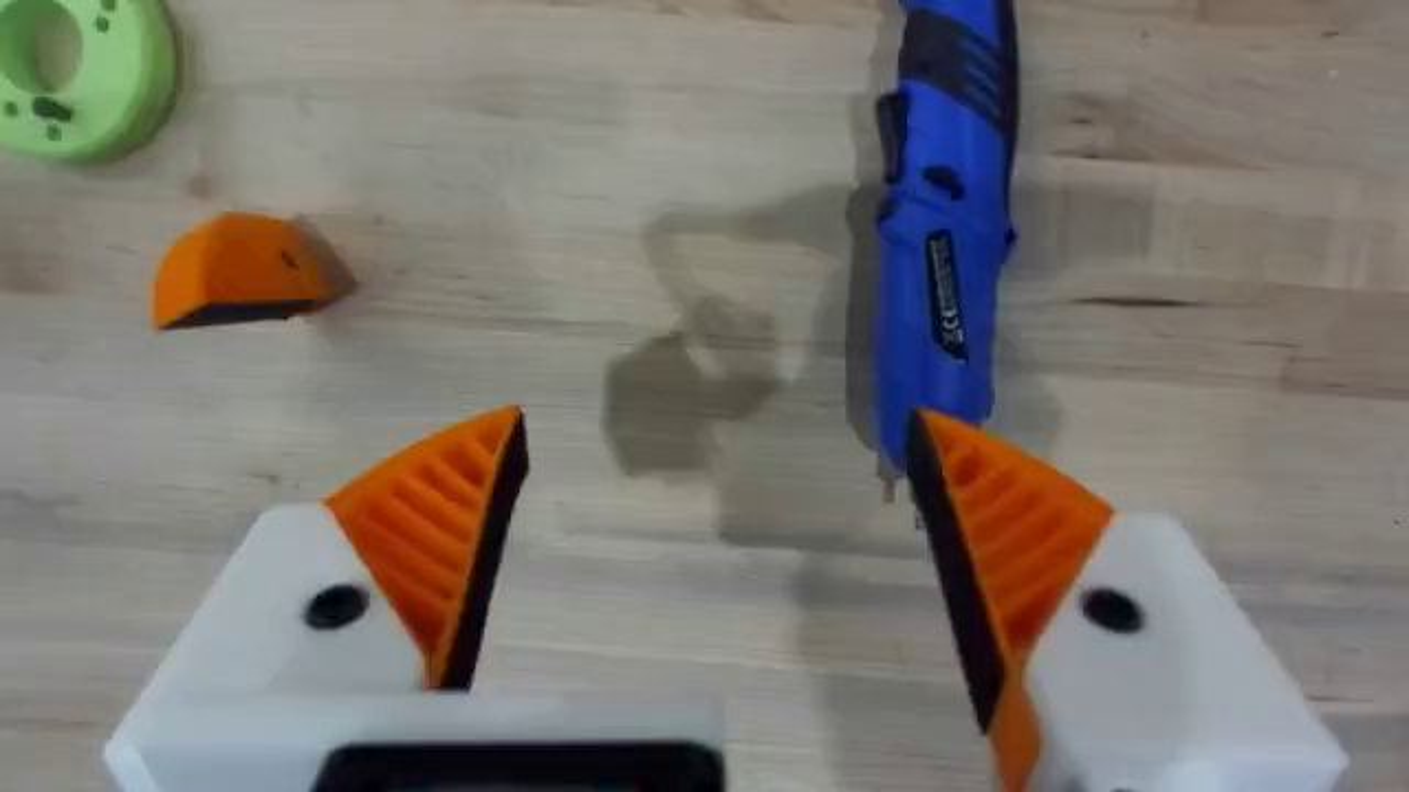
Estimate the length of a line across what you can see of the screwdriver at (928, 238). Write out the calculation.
True size ≈ 5.5 cm
Opposite edges: (872, 237), (1013, 242)
Size in pixels = √((1013 - 872)² + (242 - 237)²) = 141 px
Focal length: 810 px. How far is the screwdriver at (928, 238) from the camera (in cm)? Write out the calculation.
Distance from the camera = focal length · true size / size in pixels = 810 · 5.5 / 141 = 31.6 cm
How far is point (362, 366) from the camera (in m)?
0.359
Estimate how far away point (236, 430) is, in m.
0.365
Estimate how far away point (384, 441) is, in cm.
36.5
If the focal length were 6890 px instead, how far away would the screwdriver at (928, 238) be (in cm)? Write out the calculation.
Distance from the camera = focal length · true size / size in pixels = 6890 · 5.5 / 141 = 268.8 cm
